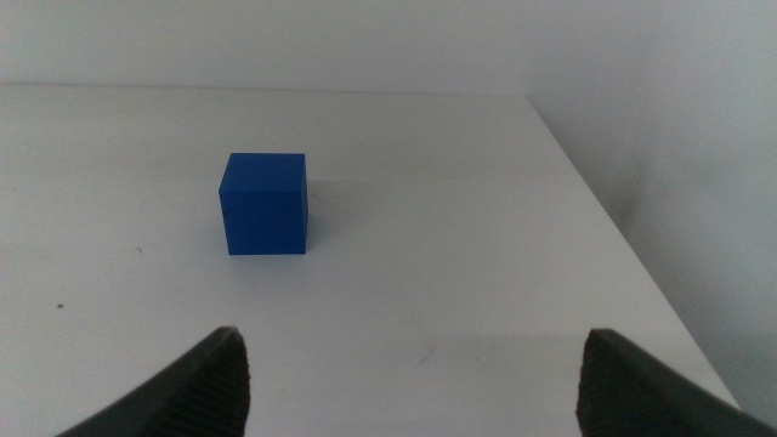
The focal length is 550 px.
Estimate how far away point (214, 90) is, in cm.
62.5
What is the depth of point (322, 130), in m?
0.56
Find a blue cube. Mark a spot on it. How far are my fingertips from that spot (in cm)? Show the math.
Where the fingertips would meet: at (419, 363), depth ≈ 11.9 cm
Blue cube: at (262, 189), depth ≈ 35.2 cm
Ahead = object depth − fingertip depth = 35.2 − 11.9 = 23.3 cm
Right of the fingertips ≈ -8.7 cm
Down from the fingertips ≈ -4.9 cm
Straight-line distance = √(ahead² + right² + down²) = √(23.3² + (-8.7)² + (-4.9)²) = 25.3 cm
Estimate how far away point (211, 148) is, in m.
0.51
